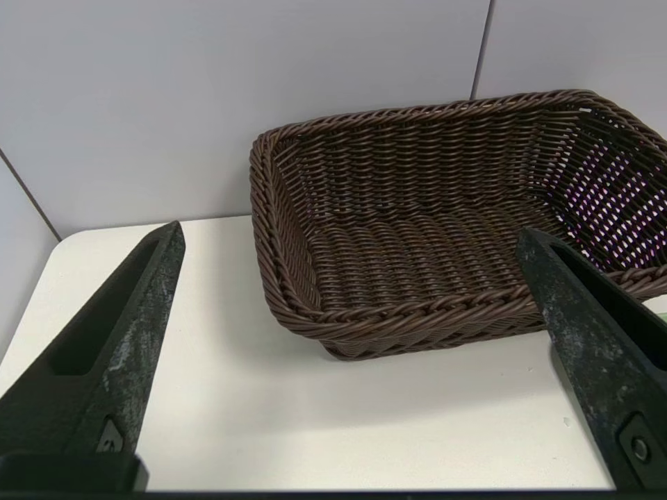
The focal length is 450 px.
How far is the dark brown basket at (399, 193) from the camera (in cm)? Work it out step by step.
Real span ≈ 18.9 cm
Opposite edges: (487, 99), (518, 332)
Span in pixels = √((518 - 487)² + (332 - 99)²) = 235 px
Distance = focal length × real span / span in pixels = 450 × 18.9 / 235 = 36.2 cm
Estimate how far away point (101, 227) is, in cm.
44.9
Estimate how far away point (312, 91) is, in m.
0.358
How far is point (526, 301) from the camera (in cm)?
23.9
